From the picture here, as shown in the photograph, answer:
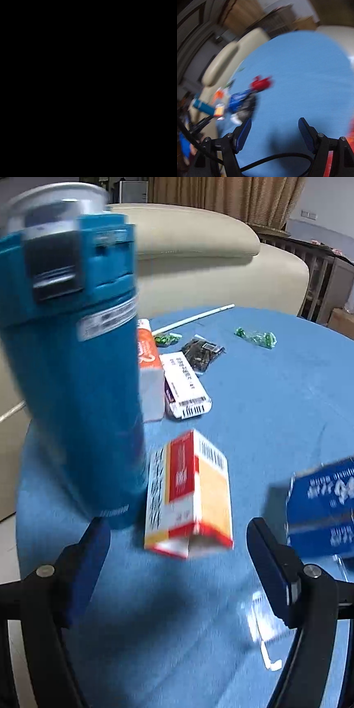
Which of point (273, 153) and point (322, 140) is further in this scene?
point (273, 153)

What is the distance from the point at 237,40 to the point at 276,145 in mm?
4897

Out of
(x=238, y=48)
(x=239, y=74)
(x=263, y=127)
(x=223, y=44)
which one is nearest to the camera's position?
(x=263, y=127)

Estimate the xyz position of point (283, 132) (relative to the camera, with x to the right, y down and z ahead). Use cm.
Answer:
(4.4, 11.3, 19.2)

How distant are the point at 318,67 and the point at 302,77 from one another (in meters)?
0.06

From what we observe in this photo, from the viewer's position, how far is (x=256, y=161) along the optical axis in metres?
0.17

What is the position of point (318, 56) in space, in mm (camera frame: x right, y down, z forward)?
(188, -120, 244)

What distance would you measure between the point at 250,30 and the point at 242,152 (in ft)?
9.71

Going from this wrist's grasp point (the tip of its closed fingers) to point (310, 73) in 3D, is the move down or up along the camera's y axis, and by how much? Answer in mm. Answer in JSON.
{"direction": "up", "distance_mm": 97}

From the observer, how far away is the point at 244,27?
9.581ft

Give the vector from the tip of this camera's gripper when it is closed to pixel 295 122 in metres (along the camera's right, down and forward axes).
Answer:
(0.061, 0.037, 0.059)

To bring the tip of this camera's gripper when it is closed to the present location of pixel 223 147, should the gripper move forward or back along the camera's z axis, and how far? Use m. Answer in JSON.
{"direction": "back", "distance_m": 0.073}

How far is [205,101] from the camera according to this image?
68.2 centimetres

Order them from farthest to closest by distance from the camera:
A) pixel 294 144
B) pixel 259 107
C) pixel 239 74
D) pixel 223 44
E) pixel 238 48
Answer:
1. pixel 223 44
2. pixel 238 48
3. pixel 239 74
4. pixel 259 107
5. pixel 294 144

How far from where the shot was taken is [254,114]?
29.3cm

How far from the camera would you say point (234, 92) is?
0.52 meters

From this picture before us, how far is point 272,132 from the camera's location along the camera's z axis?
0.21m

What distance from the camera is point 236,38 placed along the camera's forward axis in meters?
3.79

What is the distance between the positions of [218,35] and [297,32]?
15.765ft

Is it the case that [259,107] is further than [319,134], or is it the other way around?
[259,107]

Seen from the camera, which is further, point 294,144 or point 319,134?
point 294,144

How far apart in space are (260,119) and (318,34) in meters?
0.50

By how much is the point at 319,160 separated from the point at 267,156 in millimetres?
200

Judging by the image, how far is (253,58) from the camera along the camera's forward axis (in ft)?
2.12

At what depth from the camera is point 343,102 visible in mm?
128

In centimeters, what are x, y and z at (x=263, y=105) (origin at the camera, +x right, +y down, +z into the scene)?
(-0.8, 6.0, 29.0)

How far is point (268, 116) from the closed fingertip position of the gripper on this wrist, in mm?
129
